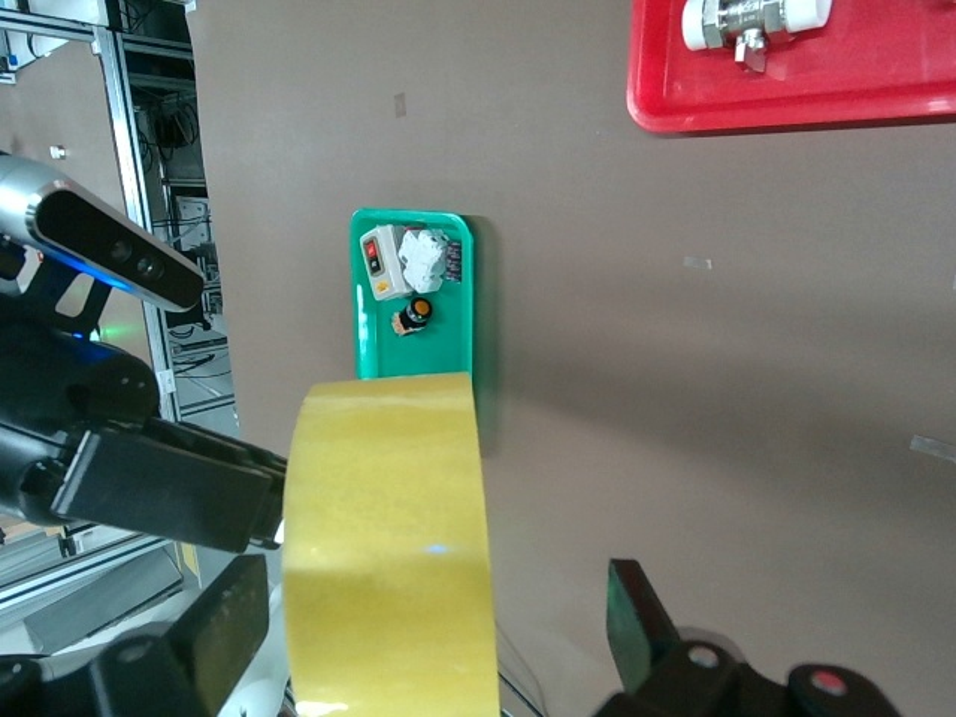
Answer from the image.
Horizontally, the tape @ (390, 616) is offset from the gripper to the left.
